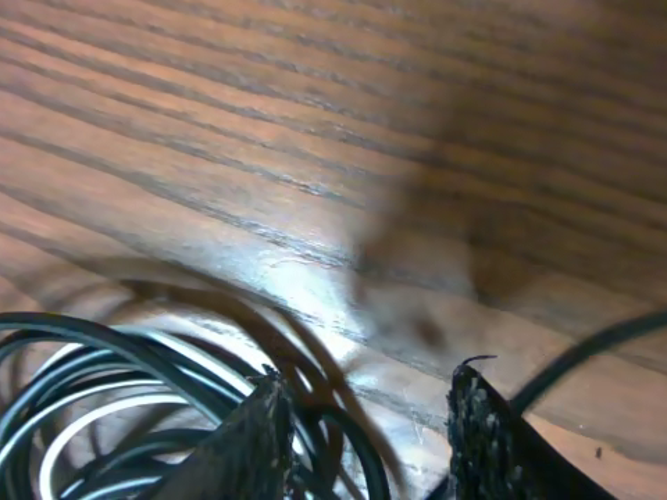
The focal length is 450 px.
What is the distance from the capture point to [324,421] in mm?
133

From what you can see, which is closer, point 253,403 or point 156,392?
point 253,403

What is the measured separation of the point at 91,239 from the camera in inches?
5.29

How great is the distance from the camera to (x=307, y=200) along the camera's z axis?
0.396 ft

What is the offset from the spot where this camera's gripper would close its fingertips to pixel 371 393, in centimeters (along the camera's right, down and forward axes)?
(0.5, 0.7, 3.4)

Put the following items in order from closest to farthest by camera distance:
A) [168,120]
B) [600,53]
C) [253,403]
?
1. [253,403]
2. [600,53]
3. [168,120]

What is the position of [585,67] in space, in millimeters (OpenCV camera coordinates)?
(60, -43, 102)

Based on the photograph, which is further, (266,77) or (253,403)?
(266,77)

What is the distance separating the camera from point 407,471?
13.2cm

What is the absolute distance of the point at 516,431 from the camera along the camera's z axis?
0.226 feet

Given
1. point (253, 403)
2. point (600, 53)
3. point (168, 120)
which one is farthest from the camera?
point (168, 120)

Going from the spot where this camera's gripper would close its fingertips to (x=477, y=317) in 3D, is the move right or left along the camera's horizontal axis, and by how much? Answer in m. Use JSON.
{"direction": "right", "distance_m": 0.033}

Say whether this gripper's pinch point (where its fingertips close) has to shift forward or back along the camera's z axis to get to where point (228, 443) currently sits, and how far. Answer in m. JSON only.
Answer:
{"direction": "back", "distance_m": 0.028}

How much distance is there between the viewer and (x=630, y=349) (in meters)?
0.113

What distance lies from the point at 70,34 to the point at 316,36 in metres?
0.066

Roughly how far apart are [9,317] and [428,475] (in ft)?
0.422

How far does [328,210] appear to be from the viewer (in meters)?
0.120

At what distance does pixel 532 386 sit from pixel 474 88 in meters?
0.081

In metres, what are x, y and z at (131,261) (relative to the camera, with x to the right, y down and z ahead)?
(-0.058, 0.003, 0.133)

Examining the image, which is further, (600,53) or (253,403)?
(600,53)

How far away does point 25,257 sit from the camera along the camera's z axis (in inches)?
5.49

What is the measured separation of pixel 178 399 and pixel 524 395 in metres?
0.099

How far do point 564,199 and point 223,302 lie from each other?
0.315ft

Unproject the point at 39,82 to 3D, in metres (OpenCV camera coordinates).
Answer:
(-0.080, -0.046, 0.127)

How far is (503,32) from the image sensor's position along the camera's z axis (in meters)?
0.104

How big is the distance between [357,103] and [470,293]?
57 mm

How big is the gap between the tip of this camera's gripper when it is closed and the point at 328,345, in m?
0.035
